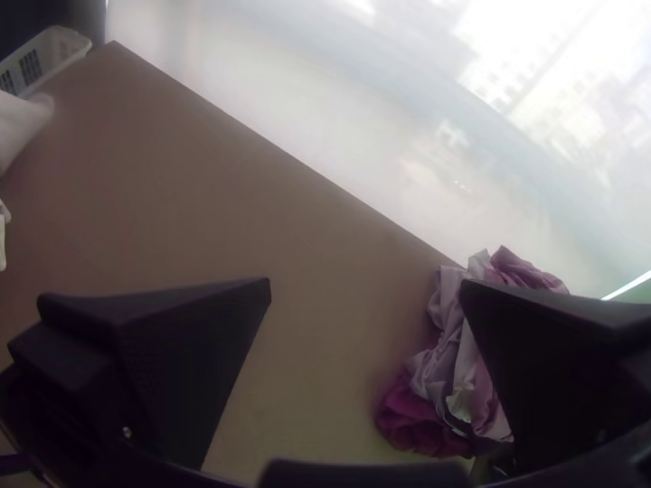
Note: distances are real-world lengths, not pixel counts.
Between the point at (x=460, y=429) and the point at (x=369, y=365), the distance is 17.5 centimetres.
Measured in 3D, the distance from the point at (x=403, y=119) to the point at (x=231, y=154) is 33.7 centimetres.
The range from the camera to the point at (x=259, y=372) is 39.7 centimetres.
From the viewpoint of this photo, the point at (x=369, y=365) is 44.2 centimetres away.
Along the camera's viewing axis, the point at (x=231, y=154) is 53.5 centimetres out.
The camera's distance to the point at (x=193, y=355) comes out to 6.7 centimetres.
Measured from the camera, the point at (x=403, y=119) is 56.2 centimetres away.
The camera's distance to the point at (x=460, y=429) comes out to 37.1 centimetres.
